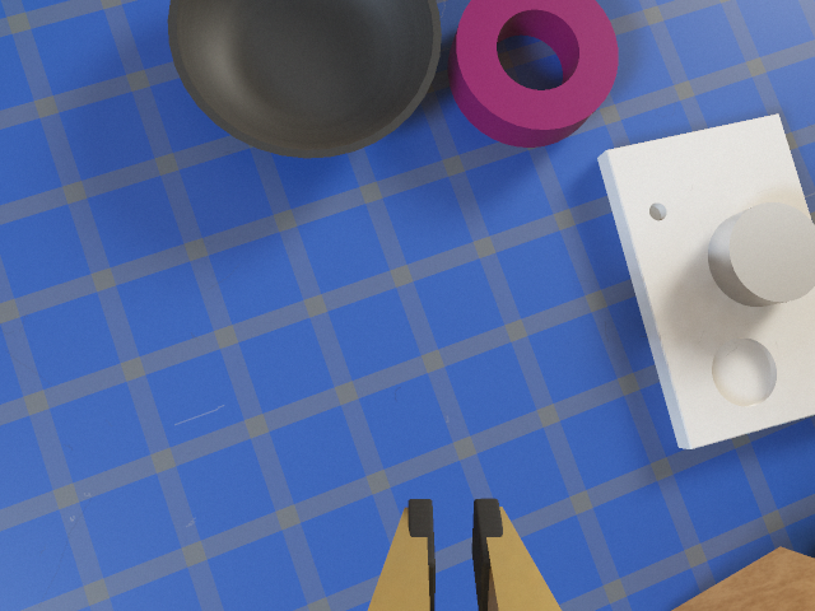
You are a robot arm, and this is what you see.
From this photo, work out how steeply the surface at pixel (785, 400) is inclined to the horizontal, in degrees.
0 deg.
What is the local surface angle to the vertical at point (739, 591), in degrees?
0 deg.
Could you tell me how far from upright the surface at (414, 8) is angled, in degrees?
35 deg.
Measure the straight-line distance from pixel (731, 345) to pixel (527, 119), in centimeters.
11.7 centimeters.
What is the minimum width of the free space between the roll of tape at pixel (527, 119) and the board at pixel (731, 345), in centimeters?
1.4 centimeters.
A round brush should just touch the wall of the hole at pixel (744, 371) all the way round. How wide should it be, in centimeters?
2.6 centimeters.
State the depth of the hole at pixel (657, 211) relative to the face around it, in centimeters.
0.5 centimeters.
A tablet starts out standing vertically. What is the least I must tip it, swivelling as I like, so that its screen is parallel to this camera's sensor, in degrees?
81 deg.
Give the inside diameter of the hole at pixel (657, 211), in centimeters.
0.7 centimeters.
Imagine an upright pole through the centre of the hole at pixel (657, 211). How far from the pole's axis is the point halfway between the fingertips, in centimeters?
13.9 centimeters.
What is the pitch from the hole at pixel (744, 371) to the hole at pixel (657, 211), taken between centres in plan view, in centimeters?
6.9 centimeters.
